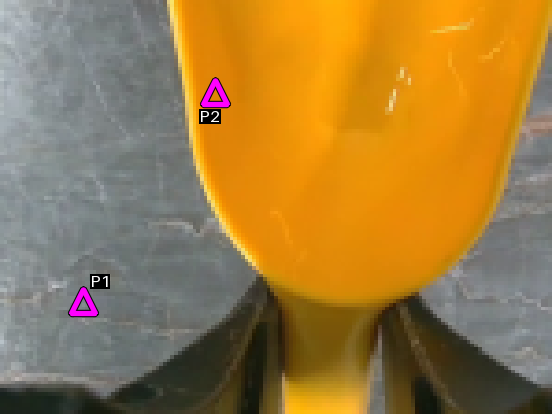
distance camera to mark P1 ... 183mm
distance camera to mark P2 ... 105mm
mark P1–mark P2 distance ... 104mm
